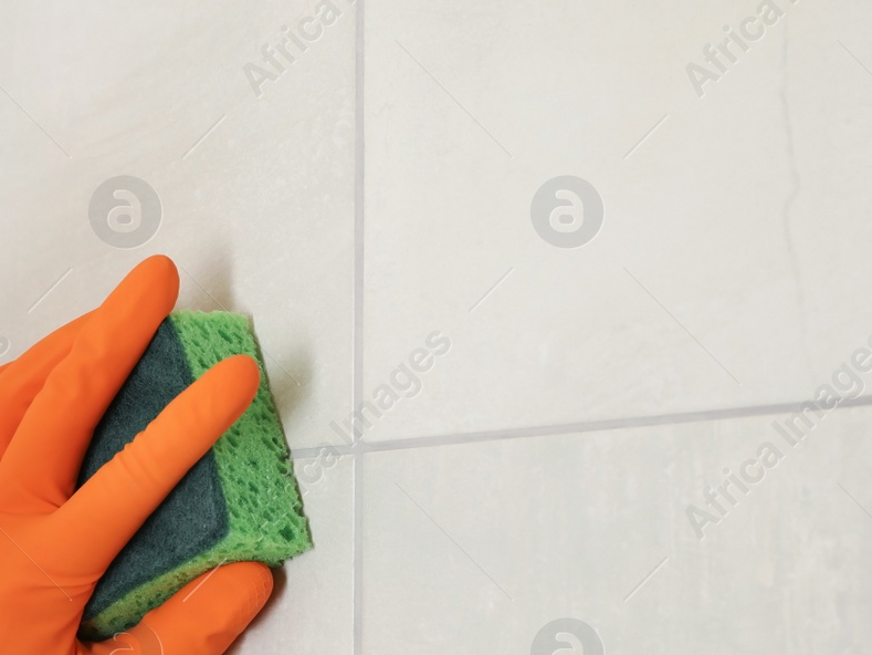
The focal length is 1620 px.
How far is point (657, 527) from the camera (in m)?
0.401
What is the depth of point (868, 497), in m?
0.382
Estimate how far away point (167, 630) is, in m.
0.432
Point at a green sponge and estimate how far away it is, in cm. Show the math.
Location: (210, 492)
Endpoints: (132, 626), (228, 312)
Apparent size = sqrt((228 - 132)^2 + (626 - 312)^2) = 328 px
Actual size ≈ 8.8 cm
Depth = focal length * actual size / apparent size = 1620 * 8.8 / 328 = 43.5 cm
